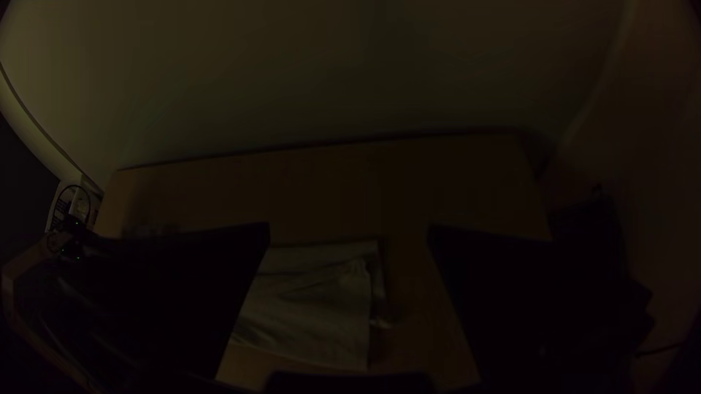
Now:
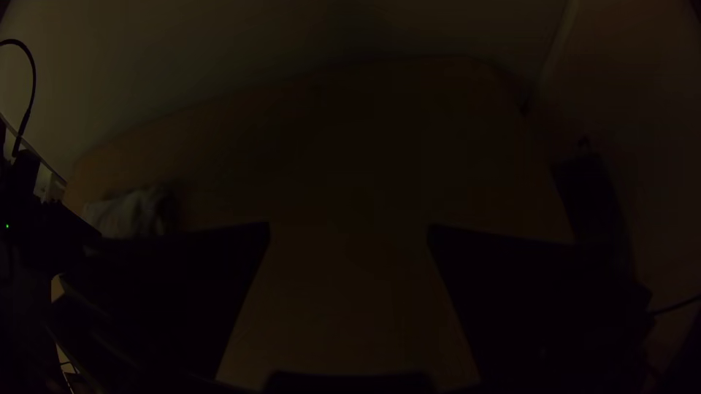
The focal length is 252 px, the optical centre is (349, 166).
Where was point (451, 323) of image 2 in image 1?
[463, 355]
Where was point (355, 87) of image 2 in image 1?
[408, 162]
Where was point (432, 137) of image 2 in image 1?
[467, 216]
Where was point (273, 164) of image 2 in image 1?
[339, 228]
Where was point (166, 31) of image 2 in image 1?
[231, 84]
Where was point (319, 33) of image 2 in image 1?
[380, 106]
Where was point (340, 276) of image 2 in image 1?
[390, 320]
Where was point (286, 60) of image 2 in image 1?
[346, 124]
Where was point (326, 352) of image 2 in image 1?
[374, 372]
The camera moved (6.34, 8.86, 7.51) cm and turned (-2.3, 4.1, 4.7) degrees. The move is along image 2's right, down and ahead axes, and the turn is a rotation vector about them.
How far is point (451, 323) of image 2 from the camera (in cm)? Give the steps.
Match in image 1: (463, 355)
Lens distortion: too large to triangulate
Depth by eye ≈ 20.2 cm
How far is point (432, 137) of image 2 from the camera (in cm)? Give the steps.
Match in image 1: (467, 216)
Lens distortion: too large to triangulate
Depth by eye ≈ 31.3 cm
